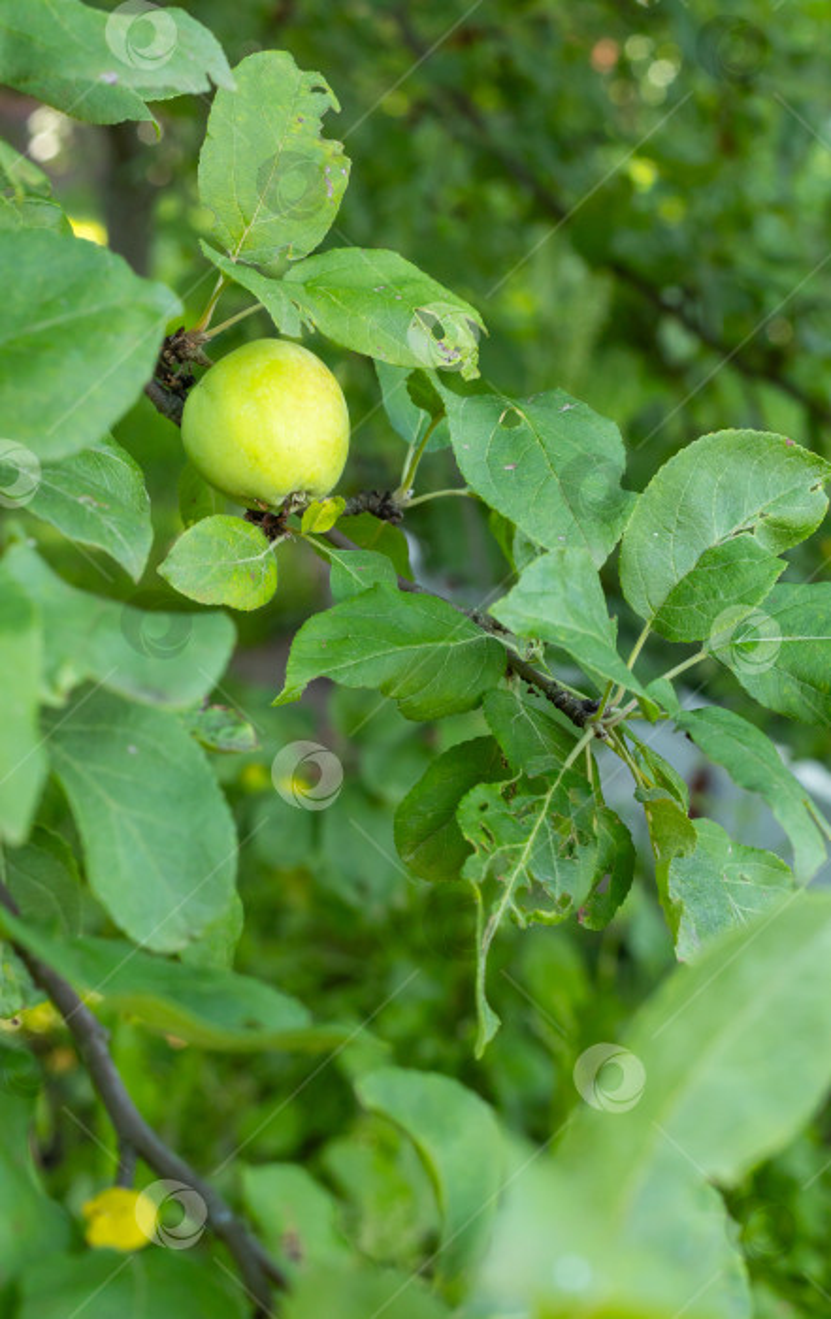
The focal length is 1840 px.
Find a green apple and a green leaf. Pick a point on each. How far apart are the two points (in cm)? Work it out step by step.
Green apple: pixel (268, 424), depth: about 56.7 cm
Green leaf: pixel (528, 860), depth: about 54.5 cm
Offset across the image: about 15.4 cm
Depth offset = 56.7 - 54.5 = 2.2 cm
Distance = sqrt(offset across the image^2 + depth offset^2) = sqrt(15.4^2 + 2.2^2) = 15.6 cm
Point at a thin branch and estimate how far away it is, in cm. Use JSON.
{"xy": [406, 585], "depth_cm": 62.6}
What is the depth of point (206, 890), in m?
0.469
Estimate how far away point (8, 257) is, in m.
0.472
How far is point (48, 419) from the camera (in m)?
0.460
